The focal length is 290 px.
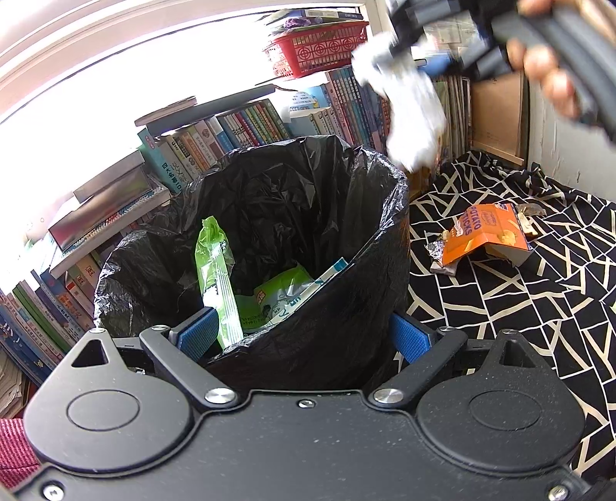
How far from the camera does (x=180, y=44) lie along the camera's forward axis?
1.367 ft

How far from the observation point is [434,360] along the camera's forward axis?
7.0 cm

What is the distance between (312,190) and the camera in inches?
13.20

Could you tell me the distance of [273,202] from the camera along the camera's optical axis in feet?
1.157

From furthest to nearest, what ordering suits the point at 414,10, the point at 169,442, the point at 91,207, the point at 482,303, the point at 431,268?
the point at 431,268 > the point at 482,303 > the point at 91,207 > the point at 414,10 > the point at 169,442

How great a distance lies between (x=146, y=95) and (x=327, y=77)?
0.337 metres

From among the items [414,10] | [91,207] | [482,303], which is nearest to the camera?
[414,10]

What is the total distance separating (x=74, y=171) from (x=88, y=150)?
0.050 metres

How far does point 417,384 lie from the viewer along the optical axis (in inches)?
2.44

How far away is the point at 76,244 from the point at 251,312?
0.821 feet

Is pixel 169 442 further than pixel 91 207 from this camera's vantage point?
No

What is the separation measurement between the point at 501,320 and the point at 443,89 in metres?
0.509

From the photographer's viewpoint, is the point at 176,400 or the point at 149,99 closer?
the point at 176,400

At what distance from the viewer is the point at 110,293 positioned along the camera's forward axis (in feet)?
0.688

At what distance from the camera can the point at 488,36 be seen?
0.136m

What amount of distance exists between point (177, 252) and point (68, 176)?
1.184 ft

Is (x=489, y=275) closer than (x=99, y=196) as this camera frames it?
No

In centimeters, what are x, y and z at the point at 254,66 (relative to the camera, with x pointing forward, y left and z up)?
(52.5, 11.3, 37.9)

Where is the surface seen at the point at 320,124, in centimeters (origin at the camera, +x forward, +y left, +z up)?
(44.6, -2.2, 19.6)

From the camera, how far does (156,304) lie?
26.9cm

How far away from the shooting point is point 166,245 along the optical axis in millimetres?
281

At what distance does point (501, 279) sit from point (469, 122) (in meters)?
0.448

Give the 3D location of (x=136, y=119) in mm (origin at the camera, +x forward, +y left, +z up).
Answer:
(290, 213, 155)
